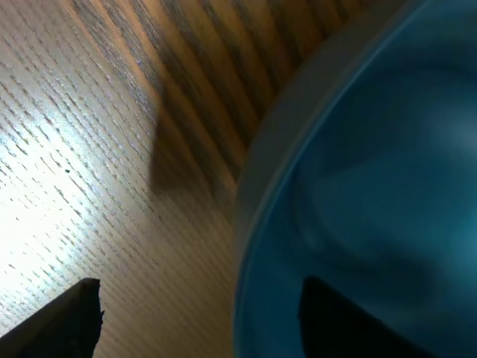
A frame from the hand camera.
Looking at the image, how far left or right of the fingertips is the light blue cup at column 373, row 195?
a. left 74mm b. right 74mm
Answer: b
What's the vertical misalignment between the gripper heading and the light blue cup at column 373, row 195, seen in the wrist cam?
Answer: Up 9mm.
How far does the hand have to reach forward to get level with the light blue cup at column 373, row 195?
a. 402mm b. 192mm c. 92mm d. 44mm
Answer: d
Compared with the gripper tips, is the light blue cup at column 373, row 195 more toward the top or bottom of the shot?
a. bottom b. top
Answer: b
